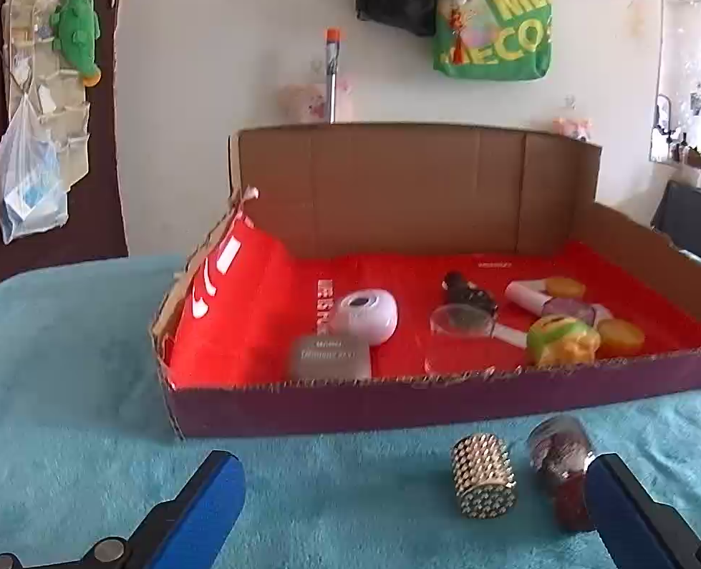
What depth does the camera see pixel (349,424) at (inches)?
Answer:
8.3 inches.
What is the distance between the camera and pixel (528,109) (inches)?
Answer:
46.5 inches.
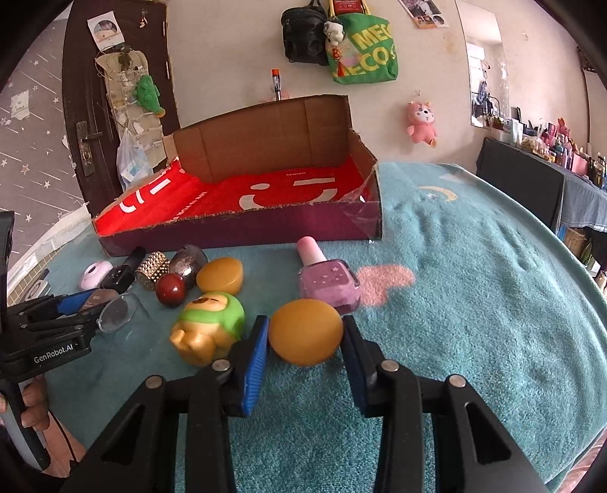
What depth does the camera see pixel (375,374) at (inches)?
Answer:
2.8 inches.
What is the distance between the camera and pixel (454,412) (inches)?
Answer:
1.9 inches.
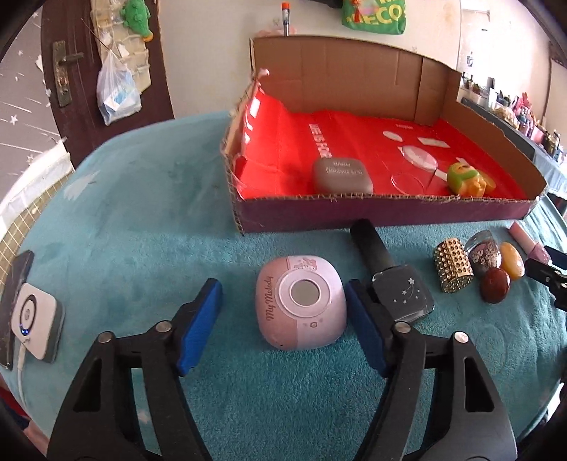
What depth does the camera see pixel (234,235) at (inches)?
Answer:
6.1 inches.
What is the distance between the camera and pixel (450,179) (inches)?
Answer:
6.8 inches.
